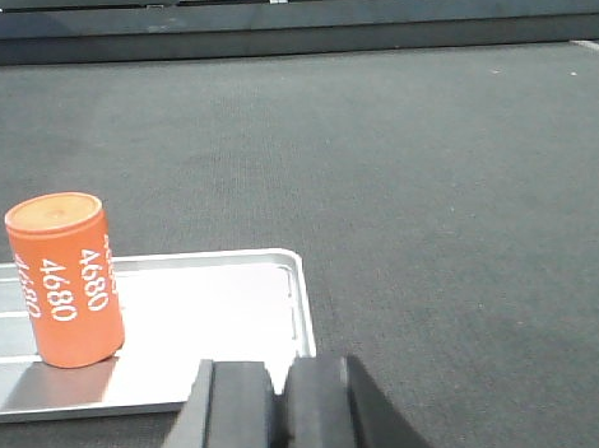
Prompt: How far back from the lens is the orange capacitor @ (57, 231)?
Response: Around 30.0 cm.

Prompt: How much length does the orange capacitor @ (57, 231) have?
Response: Around 9.0 cm.

